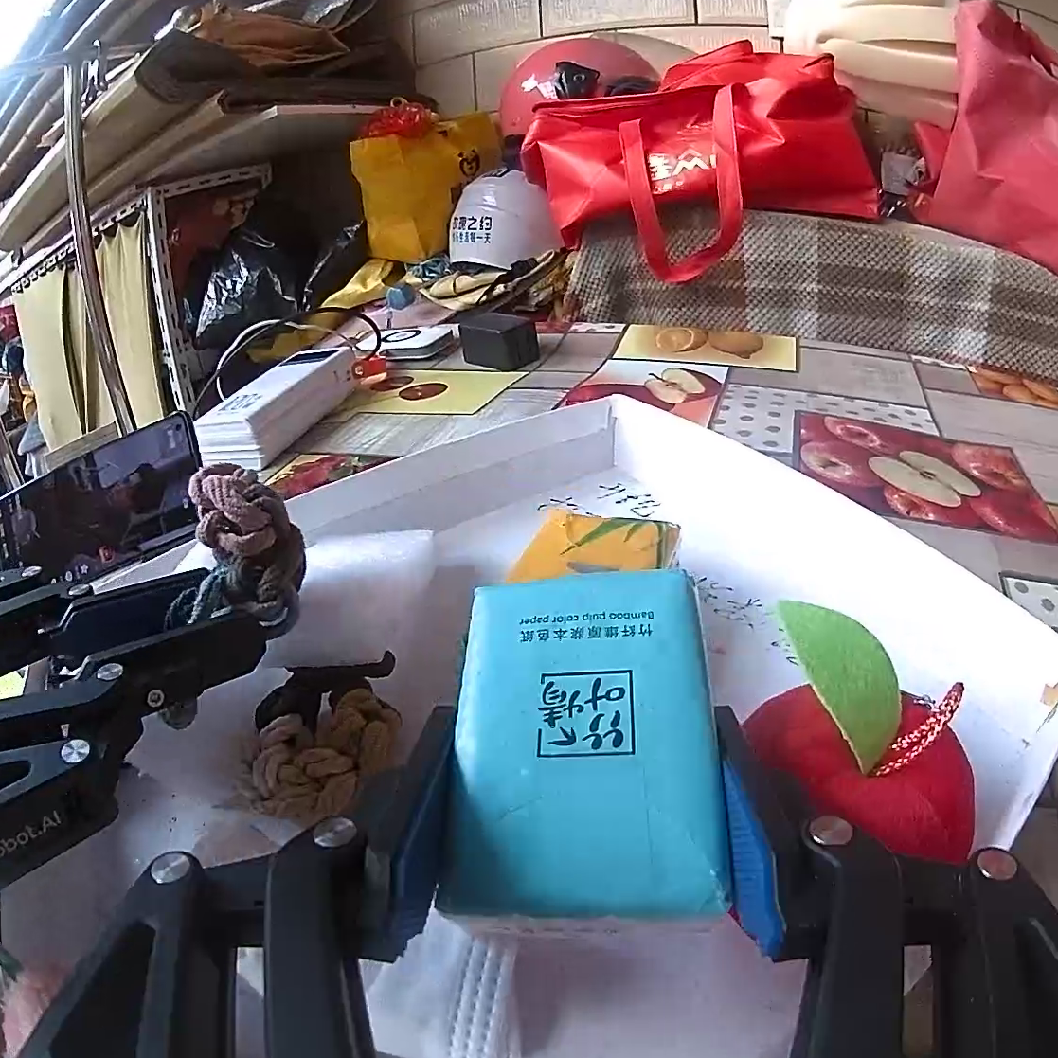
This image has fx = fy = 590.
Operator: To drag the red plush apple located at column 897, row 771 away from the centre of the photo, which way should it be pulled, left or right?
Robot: right
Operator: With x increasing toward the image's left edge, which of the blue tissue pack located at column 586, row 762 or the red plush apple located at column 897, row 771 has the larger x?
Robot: the blue tissue pack
